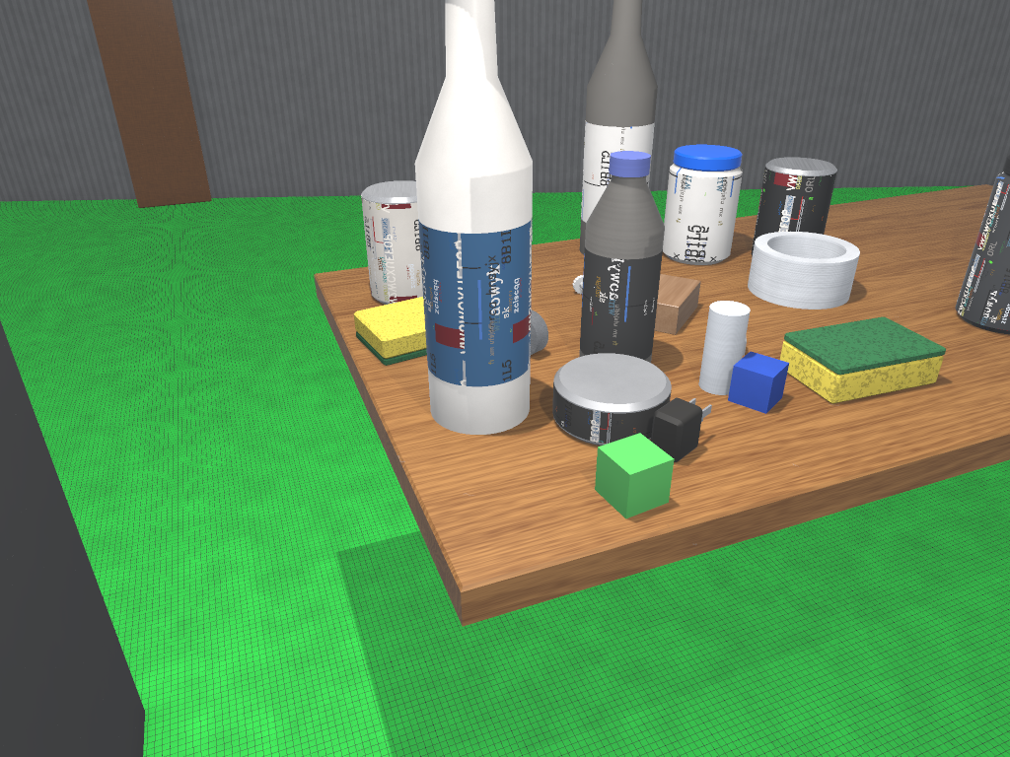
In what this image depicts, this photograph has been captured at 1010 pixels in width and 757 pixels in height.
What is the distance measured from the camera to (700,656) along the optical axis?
1.099m

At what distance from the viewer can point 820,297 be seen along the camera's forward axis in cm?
71.7

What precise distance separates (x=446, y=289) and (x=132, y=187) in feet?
11.350

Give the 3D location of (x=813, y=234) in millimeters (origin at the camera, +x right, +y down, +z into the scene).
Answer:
(330, -154, 780)

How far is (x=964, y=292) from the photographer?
27.17 inches

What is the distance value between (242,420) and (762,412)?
140.0 cm

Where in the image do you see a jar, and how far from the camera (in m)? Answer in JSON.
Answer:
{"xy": [701, 203], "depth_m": 0.797}

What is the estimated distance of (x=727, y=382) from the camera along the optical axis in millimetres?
571

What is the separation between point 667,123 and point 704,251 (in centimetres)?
277.2

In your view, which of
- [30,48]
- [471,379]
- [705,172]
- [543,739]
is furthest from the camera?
[30,48]

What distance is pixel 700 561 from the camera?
4.195 feet

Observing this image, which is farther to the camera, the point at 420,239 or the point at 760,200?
the point at 760,200

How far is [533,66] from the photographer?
3204 mm

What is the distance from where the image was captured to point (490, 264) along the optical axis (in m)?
0.467

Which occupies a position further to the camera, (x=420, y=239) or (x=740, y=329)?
(x=740, y=329)

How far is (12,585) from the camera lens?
2.069 ft

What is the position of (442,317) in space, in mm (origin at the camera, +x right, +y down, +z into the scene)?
(-42, -41, 492)

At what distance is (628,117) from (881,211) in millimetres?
471
